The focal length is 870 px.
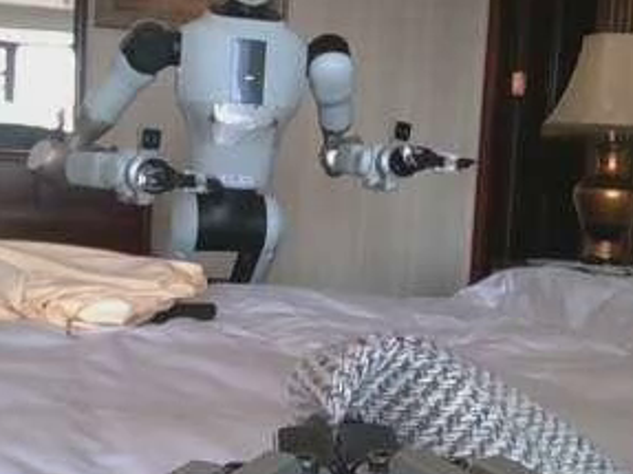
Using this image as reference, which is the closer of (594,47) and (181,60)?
(181,60)

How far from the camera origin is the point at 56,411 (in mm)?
797

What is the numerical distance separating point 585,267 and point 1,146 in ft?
6.731

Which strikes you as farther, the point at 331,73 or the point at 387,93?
the point at 387,93

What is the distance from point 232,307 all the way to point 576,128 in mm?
1560

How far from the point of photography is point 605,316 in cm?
152.0

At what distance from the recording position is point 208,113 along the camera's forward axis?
73.83 inches

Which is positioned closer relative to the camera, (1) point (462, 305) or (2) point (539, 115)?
(1) point (462, 305)

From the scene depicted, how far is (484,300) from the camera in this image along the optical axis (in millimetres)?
1928

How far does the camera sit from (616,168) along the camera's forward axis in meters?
2.755

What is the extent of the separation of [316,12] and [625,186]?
1627 mm

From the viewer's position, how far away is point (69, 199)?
311.7 centimetres

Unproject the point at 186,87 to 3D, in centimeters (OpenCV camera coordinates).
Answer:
(-28.6, -32.9, 190.2)

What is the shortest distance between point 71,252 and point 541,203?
9.619 feet

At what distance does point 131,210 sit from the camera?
321.4 centimetres

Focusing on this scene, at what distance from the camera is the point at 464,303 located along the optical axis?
6.268 feet

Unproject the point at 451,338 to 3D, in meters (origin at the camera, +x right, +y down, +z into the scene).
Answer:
(0.224, 0.170, 1.463)
